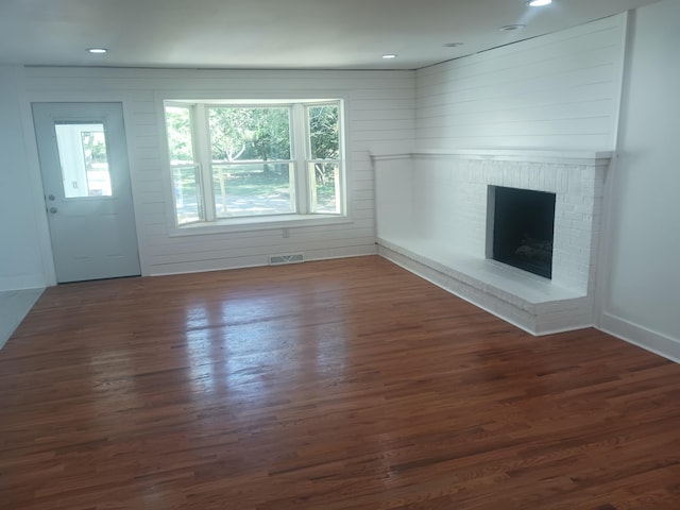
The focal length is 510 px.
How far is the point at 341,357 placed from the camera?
12.0ft

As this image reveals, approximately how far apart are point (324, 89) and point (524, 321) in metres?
3.88

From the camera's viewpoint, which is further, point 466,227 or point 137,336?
point 466,227

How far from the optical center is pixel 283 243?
6.57 metres

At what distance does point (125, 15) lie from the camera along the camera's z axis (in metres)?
3.27

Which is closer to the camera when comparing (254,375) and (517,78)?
(254,375)

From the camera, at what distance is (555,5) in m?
3.34

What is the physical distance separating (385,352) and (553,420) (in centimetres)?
129

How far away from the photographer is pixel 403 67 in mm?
6305

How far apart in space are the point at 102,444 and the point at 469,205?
14.0ft

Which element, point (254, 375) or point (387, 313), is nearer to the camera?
point (254, 375)

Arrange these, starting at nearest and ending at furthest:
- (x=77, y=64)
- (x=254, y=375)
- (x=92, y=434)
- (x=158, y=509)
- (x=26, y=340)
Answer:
1. (x=158, y=509)
2. (x=92, y=434)
3. (x=254, y=375)
4. (x=26, y=340)
5. (x=77, y=64)

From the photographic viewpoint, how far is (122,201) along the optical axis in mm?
5914

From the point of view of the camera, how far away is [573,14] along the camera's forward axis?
3.59 meters

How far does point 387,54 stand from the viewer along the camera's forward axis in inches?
207

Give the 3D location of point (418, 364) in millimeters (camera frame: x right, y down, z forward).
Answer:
(541, 761, 3508)

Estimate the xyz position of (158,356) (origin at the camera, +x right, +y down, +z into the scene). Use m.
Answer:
(-1.35, 0.76, 3.79)

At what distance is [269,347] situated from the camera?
153 inches

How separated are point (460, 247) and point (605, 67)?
2.51 meters

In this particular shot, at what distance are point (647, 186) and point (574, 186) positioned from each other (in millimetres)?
581

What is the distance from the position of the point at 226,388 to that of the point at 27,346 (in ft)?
6.39

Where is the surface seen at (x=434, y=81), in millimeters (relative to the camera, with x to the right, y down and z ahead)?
(1153, -2130, 6215)

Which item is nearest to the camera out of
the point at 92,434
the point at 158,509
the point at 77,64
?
the point at 158,509
